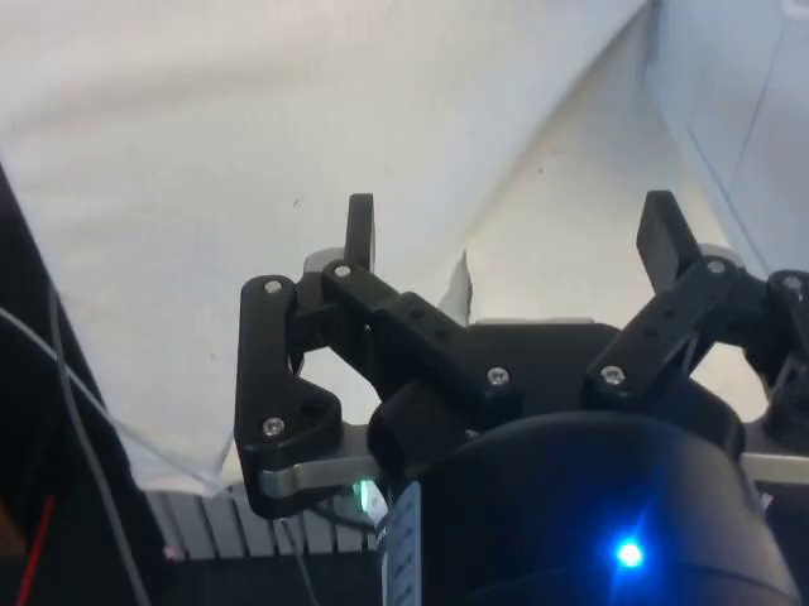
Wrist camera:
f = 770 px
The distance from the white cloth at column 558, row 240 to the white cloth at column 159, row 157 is 34.1 cm.
